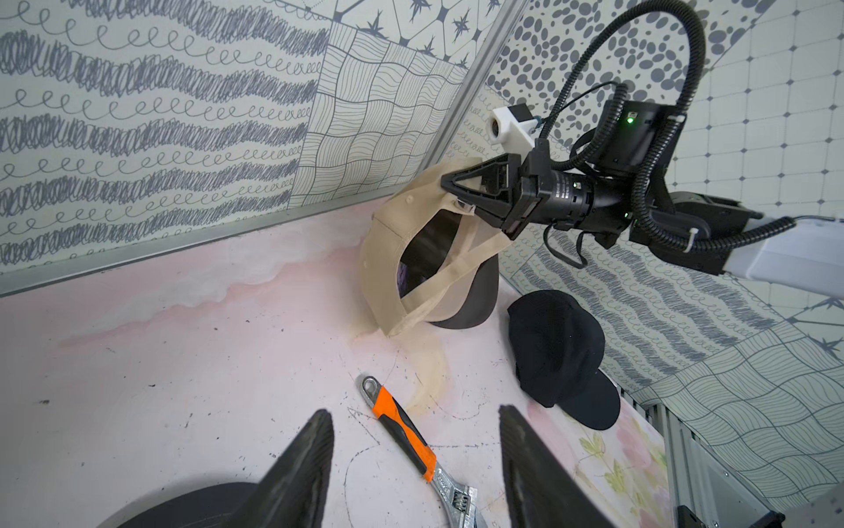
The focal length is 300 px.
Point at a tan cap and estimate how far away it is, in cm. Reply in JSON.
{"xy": [435, 299], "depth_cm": 36.0}
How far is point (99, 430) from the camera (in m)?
0.233
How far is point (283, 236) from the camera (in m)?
0.445
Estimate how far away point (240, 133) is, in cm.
35.4
